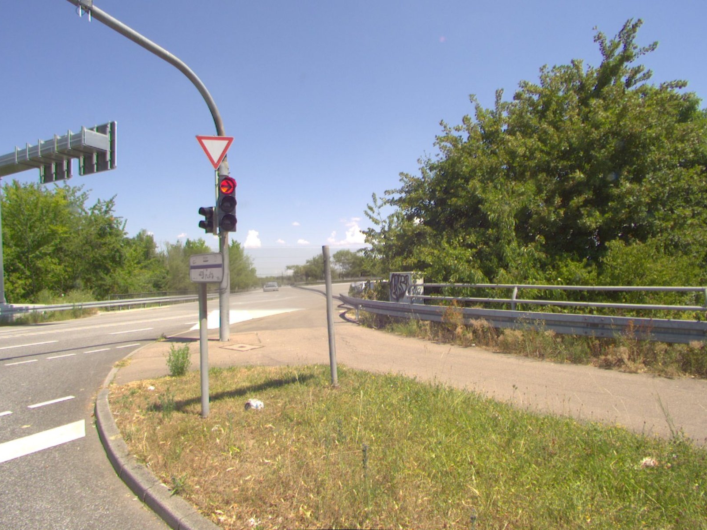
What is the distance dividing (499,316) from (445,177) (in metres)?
5.76

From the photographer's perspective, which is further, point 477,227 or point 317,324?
point 317,324

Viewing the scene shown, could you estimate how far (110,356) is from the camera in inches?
326

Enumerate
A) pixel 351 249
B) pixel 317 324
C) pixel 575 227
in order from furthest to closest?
pixel 351 249 → pixel 317 324 → pixel 575 227

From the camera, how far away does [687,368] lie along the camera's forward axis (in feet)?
19.3

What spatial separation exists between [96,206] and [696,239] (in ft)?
115

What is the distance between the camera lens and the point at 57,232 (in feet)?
96.8

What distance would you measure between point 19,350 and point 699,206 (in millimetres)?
15930

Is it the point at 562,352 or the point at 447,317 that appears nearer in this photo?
the point at 562,352

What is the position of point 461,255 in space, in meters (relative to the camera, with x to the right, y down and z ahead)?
(2.32, -0.19, 9.41)

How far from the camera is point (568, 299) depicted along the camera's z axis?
8.51 m

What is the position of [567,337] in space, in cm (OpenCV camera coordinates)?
(336, 111, 691)

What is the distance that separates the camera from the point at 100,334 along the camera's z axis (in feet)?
41.2

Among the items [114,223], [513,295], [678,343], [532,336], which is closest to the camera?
[678,343]

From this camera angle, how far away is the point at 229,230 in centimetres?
937

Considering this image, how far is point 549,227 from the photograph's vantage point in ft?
31.3

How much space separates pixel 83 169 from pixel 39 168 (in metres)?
3.39

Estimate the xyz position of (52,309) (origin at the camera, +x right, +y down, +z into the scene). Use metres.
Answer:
(-16.86, 2.41, 23.79)

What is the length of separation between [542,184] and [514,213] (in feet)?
6.08

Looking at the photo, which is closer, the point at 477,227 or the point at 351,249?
the point at 477,227

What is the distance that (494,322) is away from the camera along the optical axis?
25.5 feet

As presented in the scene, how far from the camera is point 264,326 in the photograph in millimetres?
12131

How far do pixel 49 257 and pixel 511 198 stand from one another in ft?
99.0
